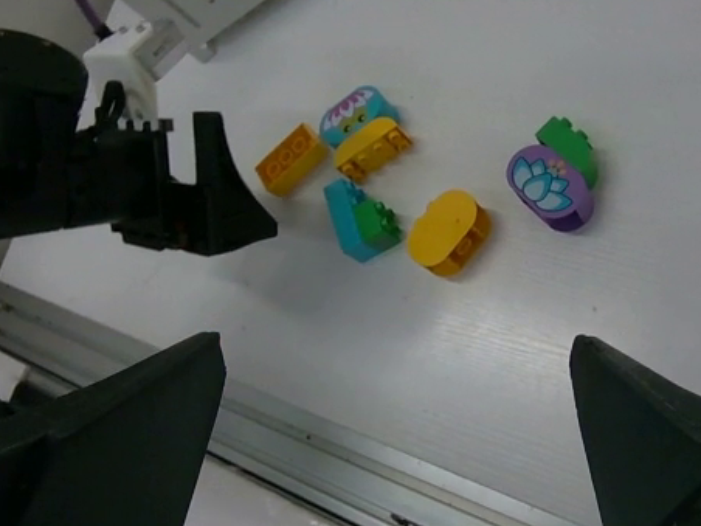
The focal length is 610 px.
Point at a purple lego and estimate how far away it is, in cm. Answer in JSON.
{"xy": [551, 188], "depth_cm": 41.4}
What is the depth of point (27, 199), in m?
0.35
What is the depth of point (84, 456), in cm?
8.8
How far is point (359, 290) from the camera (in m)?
0.50
